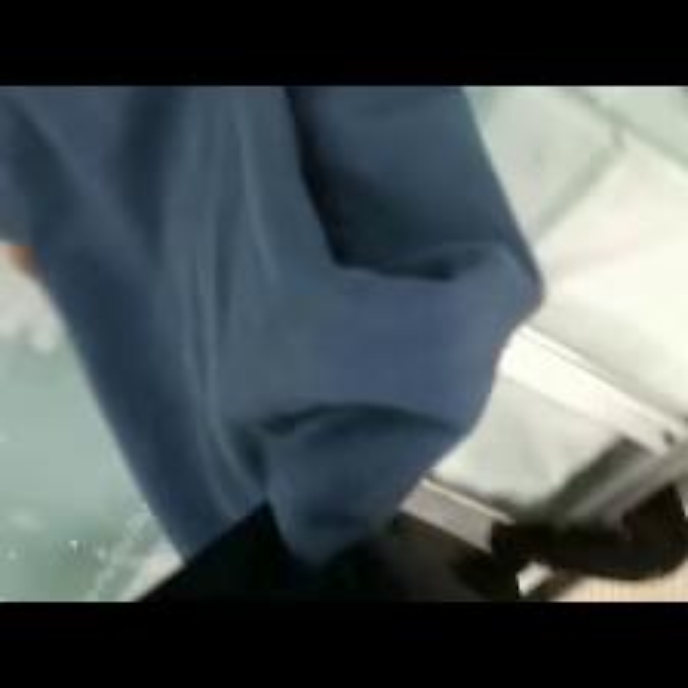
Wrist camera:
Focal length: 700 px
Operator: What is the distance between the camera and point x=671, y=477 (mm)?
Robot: 437 mm
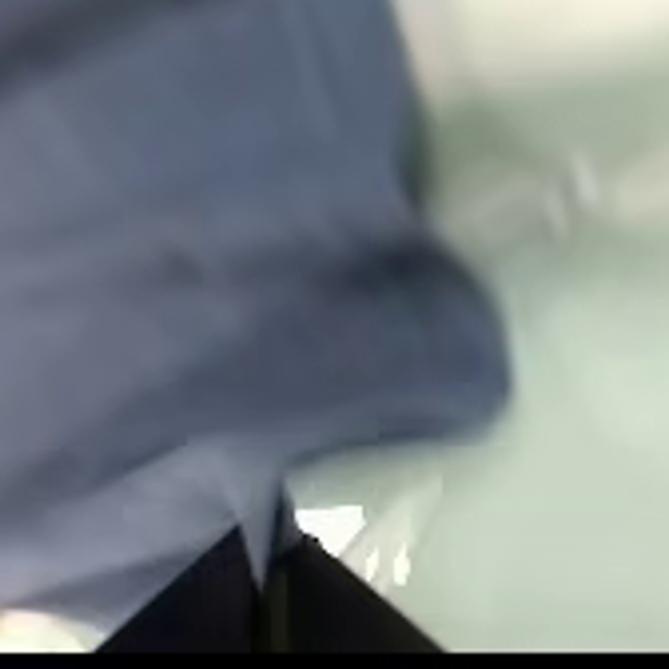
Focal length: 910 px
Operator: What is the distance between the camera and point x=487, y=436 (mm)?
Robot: 201 mm
